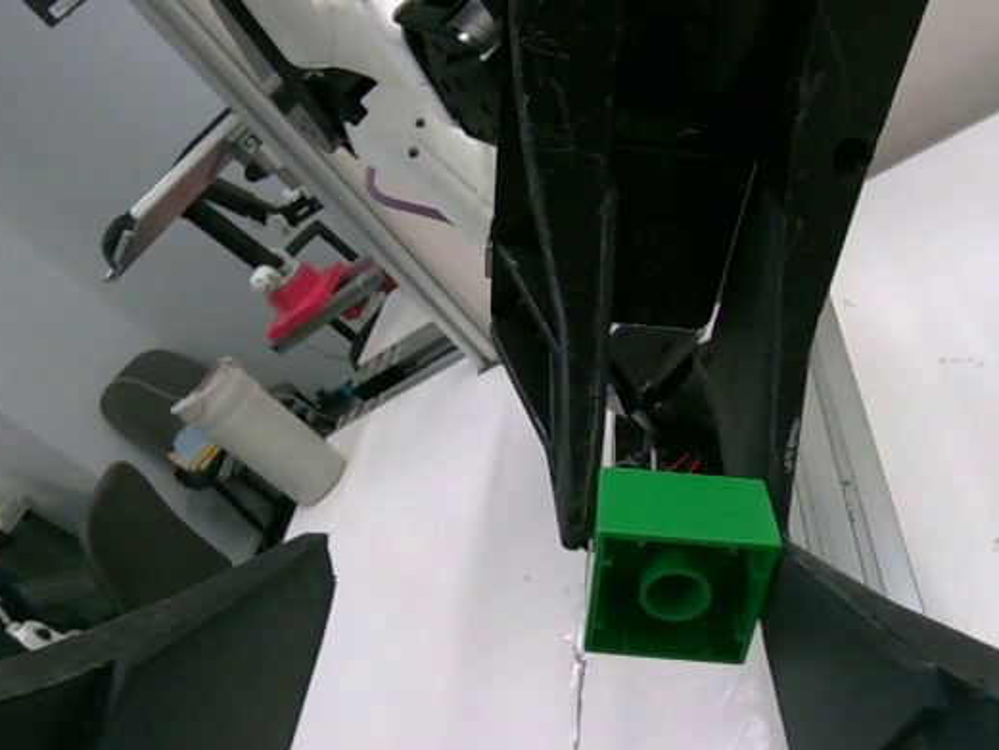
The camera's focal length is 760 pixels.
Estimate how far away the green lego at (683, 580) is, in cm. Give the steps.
Actual size ≈ 3.4 cm
Endpoints: (677, 659), (693, 476)
Apparent size = √((693 - 677)² + (659 - 476)²) = 184 px
Depth = focal length · actual size / apparent size = 760 · 3.4 / 184 = 14.0 cm
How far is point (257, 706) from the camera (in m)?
0.116
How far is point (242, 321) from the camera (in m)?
2.691
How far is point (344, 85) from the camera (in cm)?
45.1
